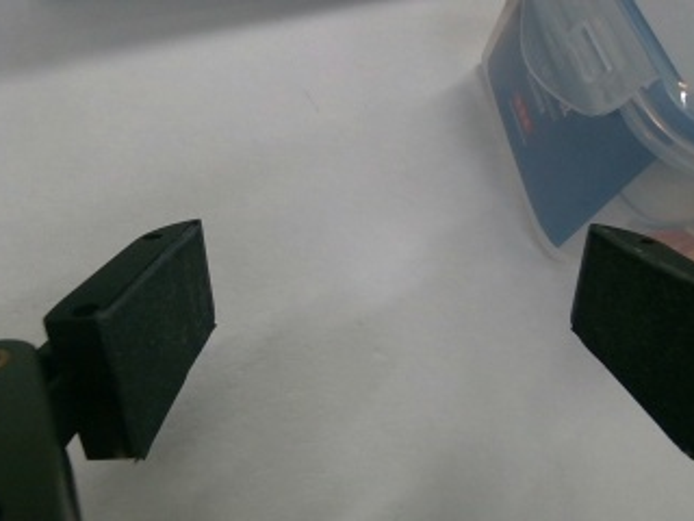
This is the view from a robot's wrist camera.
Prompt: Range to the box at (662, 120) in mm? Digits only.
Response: 116

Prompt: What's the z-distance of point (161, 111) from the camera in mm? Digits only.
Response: 160

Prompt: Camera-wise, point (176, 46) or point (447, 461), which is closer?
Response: point (447, 461)

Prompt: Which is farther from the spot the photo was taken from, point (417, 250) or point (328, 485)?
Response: point (417, 250)

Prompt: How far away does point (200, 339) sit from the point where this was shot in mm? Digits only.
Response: 97

